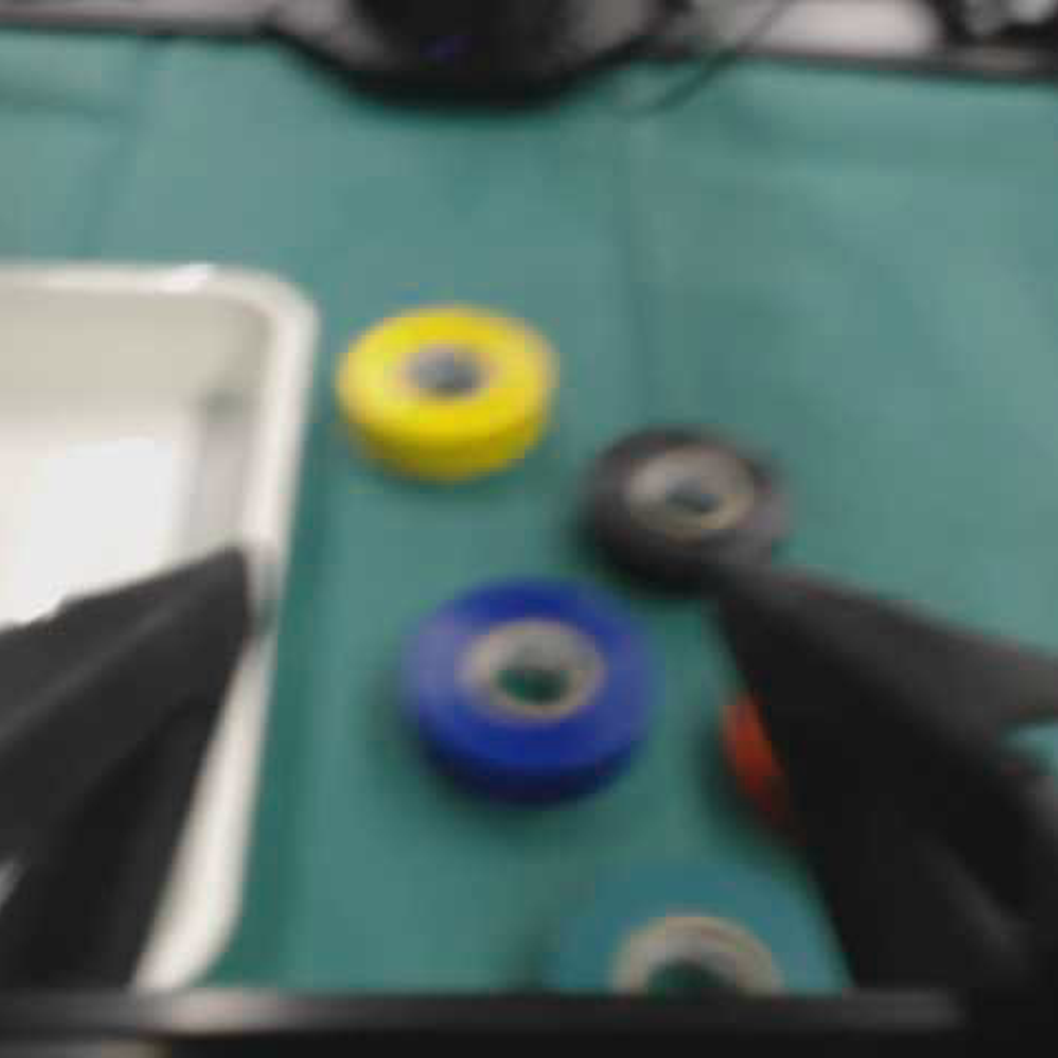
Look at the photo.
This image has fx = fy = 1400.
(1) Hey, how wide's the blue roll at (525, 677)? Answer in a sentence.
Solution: The real-world width of the blue roll at (525, 677) is close to 7.2 centimeters.
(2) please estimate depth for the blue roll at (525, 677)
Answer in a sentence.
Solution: Looking through the camera, the blue roll at (525, 677) is about 44.1 centimeters away.
